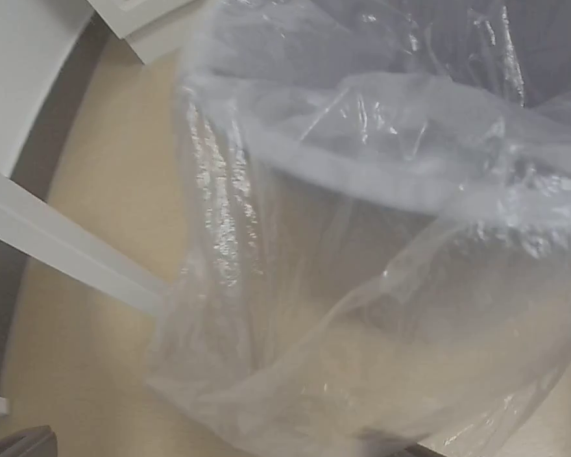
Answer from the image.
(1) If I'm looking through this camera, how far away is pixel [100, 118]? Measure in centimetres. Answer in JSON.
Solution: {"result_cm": 65.8}
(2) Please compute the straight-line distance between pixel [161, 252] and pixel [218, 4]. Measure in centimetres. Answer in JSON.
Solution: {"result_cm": 32.1}
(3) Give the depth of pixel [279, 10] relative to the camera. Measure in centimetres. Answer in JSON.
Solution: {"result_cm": 16.5}
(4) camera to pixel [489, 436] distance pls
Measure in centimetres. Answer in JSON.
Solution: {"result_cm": 21.8}
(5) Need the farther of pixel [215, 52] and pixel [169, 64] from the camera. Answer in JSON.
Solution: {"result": "pixel [169, 64]"}
